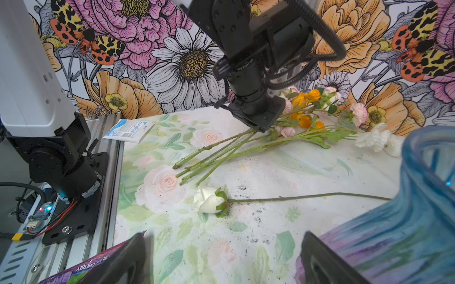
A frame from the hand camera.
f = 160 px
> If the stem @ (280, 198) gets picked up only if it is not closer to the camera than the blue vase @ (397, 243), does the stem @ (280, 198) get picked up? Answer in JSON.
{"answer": "yes"}
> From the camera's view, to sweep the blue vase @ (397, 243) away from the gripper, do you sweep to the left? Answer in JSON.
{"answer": "no"}
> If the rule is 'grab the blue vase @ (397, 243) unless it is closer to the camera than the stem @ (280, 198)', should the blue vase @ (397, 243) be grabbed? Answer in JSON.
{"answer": "no"}
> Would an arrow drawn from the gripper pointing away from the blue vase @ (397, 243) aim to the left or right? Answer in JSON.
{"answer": "left"}
